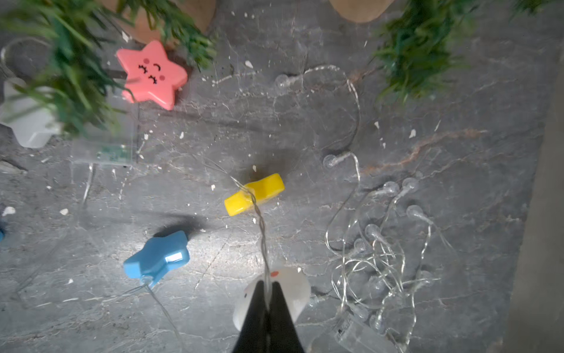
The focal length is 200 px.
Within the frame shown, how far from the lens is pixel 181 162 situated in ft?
0.689

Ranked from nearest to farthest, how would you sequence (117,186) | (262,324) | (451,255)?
(262,324) < (117,186) < (451,255)

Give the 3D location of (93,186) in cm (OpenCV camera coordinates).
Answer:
(-19.9, 1.0, 19.8)

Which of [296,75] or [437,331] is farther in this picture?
[437,331]

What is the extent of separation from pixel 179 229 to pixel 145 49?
0.171 m

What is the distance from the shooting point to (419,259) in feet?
0.877

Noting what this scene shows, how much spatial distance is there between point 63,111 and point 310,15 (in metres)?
0.230

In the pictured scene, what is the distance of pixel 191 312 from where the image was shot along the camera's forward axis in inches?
8.94

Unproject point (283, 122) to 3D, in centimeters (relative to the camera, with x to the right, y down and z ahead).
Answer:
(0.0, -5.6, 22.3)

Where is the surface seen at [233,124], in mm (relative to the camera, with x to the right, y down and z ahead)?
(-54, -53, 215)

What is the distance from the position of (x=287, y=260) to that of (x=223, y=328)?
0.109 m

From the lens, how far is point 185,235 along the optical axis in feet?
0.715

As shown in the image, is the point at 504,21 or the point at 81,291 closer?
the point at 81,291

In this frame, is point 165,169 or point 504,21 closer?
point 165,169

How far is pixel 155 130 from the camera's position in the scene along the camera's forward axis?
8.00 inches

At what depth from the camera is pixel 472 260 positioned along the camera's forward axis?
0.280 metres

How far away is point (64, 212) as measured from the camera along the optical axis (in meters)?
0.196

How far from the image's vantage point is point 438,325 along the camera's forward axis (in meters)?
0.281

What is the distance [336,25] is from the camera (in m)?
0.223

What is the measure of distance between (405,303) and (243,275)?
21.6cm

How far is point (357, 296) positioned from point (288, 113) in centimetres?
22.9

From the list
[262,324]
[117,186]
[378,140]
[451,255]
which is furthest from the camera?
[451,255]

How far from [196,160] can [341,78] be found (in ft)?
0.603
